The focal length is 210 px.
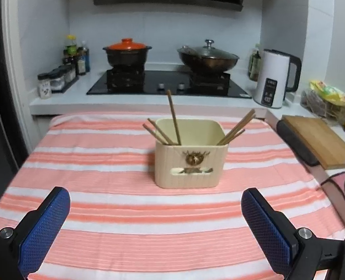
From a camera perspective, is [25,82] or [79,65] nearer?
[25,82]

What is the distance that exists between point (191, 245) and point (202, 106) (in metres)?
0.548

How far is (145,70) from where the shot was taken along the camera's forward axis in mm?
1210

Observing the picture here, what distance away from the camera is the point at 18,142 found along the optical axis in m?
0.730

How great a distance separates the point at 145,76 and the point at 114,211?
0.834 metres

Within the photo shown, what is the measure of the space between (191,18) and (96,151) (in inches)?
39.62

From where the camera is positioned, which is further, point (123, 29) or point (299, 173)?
point (123, 29)

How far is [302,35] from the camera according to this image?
0.761 metres

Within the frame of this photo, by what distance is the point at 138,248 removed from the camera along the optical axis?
339 millimetres

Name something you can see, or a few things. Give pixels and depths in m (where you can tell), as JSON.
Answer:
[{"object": "cream utensil box", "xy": [191, 161], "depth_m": 0.438}, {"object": "wooden chopsticks", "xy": [174, 117]}, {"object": "white kettle", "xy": [276, 81], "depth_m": 0.755}, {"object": "pink-and-white striped cloth", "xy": [156, 243], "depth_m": 0.353}]

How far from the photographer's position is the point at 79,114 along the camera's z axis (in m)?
0.720

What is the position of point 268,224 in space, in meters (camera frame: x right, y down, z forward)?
(0.045, 0.039, 0.082)

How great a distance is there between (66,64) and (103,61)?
279 millimetres

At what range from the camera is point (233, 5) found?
0.997m

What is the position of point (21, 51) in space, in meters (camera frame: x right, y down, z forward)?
(-0.601, -0.354, 0.604)

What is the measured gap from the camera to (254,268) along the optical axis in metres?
0.306

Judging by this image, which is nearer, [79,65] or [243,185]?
[243,185]

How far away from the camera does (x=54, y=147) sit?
577mm
